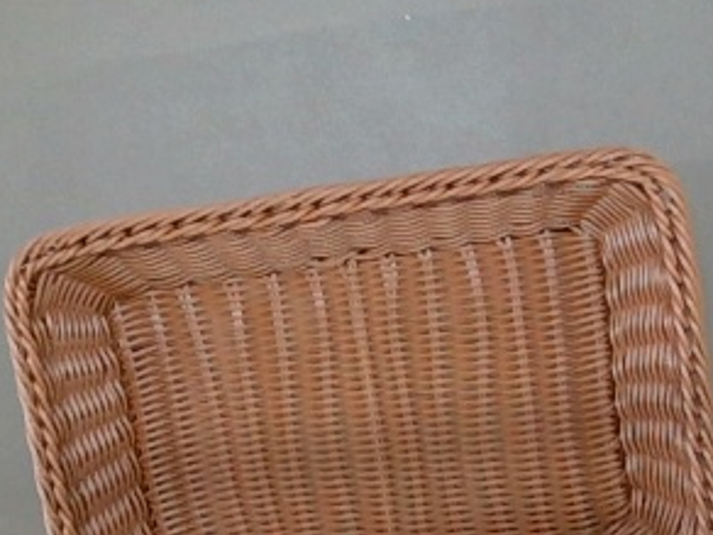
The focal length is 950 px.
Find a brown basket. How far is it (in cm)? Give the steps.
Position in the image: (665, 377)
Edge pixels: (37, 472), (707, 375)
Apparent span = sqrt((707 - 37)^2 + (472 - 375)^2) = 677 px
Actual span ≈ 33.8 cm
Depth = focal length * actual span / apparent span = 950 * 33.8 / 677 = 47.4 cm
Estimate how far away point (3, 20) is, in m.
0.513
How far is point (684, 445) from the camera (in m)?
0.475
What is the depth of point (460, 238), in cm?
50.9
